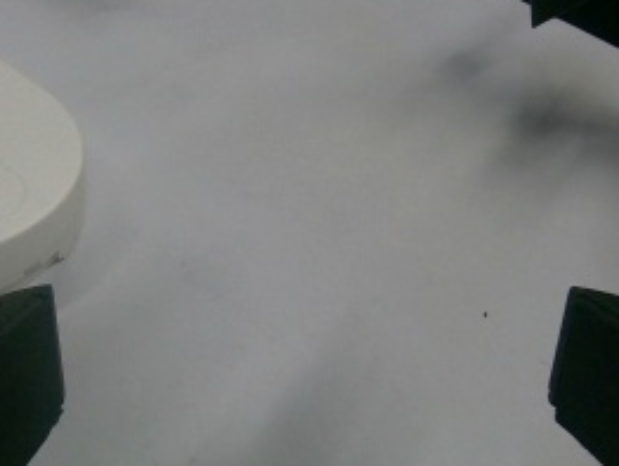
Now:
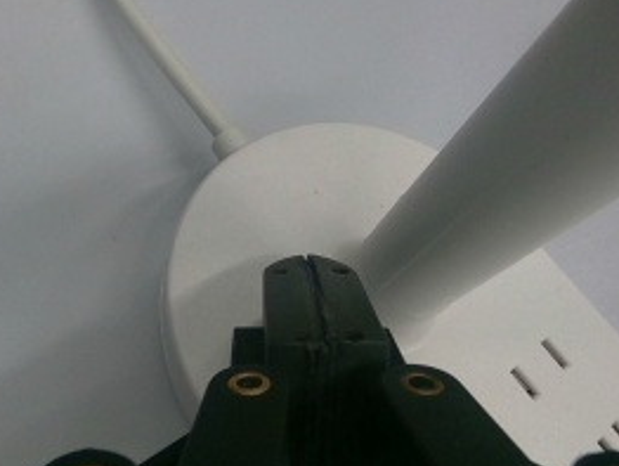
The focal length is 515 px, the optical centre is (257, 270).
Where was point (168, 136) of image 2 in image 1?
out of view
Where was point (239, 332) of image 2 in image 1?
out of view
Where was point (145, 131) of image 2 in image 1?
out of view
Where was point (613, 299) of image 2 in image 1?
[75, 85]
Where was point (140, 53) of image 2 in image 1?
out of view
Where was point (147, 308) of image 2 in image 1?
out of view
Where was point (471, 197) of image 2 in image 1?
out of view
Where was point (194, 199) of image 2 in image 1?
out of view
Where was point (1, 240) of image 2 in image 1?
out of view
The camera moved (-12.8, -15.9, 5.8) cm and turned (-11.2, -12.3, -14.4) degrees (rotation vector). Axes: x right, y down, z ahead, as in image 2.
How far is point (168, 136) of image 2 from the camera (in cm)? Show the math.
Same point in image 1: out of view, so can't triangulate
Depth by eye ≈ 16.1 cm
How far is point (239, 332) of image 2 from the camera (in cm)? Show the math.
Same point in image 1: out of view, so can't triangulate
Depth by eye ≈ 9.8 cm
